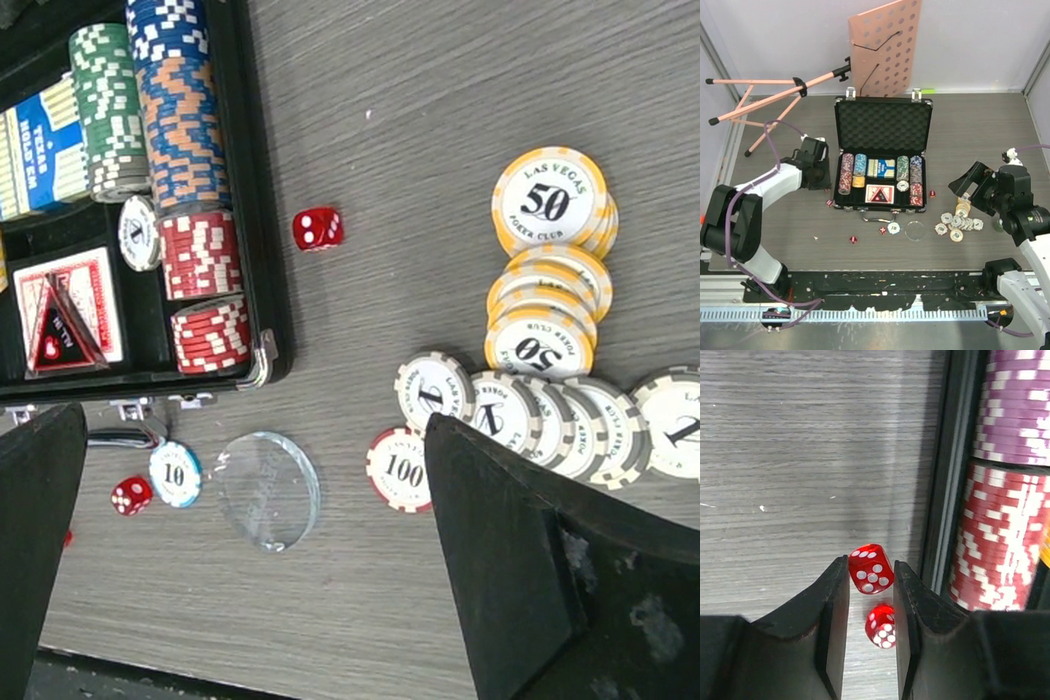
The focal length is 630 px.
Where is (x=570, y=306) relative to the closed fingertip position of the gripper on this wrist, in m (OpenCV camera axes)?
(0.104, -0.034, 0.097)

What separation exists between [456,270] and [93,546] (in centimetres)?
30.9

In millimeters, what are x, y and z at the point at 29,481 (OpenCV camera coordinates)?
(-59, 24, 109)

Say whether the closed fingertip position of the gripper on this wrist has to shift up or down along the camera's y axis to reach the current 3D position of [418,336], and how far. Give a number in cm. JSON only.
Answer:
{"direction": "up", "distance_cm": 2.4}

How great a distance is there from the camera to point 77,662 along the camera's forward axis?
43.9 cm

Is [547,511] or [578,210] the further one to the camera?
[578,210]

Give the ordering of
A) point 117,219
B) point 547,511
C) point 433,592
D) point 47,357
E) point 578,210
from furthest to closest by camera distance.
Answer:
point 47,357 > point 117,219 > point 433,592 > point 578,210 > point 547,511

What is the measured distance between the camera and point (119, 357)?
34.5 cm

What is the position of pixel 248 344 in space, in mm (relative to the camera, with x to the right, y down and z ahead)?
(-49, -2, 298)

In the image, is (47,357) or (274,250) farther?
(47,357)

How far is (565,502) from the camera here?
9.4cm

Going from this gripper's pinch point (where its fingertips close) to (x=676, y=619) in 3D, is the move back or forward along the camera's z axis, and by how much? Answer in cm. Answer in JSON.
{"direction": "back", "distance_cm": 8.4}

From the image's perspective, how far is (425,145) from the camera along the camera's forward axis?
0.280m

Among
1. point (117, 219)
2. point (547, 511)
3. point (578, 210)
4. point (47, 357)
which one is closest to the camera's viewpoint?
point (547, 511)

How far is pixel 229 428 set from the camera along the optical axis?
34.8 cm

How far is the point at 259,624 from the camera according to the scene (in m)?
0.356

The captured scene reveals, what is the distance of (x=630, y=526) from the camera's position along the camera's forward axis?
0.279 ft

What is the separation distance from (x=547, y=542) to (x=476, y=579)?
0.103ft

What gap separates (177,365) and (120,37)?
17.0 centimetres

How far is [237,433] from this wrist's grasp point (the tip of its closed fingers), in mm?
205

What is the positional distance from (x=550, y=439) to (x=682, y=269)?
77 millimetres

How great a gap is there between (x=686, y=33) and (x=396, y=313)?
0.146 m

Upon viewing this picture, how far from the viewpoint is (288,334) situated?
1.027 ft

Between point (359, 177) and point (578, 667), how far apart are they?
0.809 ft

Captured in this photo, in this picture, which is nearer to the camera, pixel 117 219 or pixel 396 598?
pixel 396 598

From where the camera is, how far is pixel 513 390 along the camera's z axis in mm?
261

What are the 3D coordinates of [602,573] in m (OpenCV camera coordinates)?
(0.028, 0.026, 0.076)
